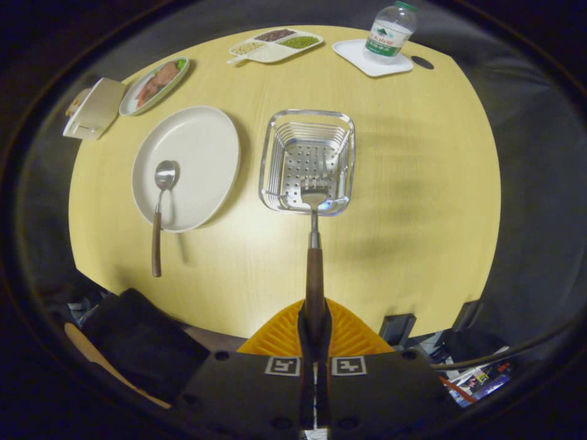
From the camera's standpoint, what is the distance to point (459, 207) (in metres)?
0.24

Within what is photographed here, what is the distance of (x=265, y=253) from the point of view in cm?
27.2

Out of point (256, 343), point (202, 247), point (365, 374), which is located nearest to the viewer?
point (365, 374)

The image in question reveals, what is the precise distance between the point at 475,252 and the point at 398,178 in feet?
0.71

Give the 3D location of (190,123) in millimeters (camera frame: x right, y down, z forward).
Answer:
(-176, -183, 264)

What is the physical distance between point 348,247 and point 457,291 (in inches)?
9.38

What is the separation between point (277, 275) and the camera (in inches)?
10.71

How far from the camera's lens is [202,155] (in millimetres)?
269

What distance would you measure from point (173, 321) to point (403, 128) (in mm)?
569

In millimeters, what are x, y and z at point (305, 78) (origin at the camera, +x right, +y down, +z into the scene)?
(9, -267, 248)

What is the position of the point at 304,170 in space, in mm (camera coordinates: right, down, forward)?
(13, -72, 249)

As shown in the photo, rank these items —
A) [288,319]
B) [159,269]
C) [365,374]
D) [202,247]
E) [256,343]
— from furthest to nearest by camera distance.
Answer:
[202,247] > [159,269] > [288,319] > [256,343] > [365,374]

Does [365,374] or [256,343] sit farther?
[256,343]

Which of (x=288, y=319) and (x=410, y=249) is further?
(x=410, y=249)

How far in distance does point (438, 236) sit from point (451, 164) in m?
0.14

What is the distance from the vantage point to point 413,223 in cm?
24.9

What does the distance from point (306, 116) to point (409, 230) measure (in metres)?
0.24

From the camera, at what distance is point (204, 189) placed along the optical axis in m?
0.27

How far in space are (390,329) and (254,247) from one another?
260 millimetres

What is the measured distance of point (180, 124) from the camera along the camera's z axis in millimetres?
262

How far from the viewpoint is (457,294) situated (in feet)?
0.80

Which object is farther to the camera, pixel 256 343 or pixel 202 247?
pixel 202 247

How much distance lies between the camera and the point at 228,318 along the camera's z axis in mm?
287
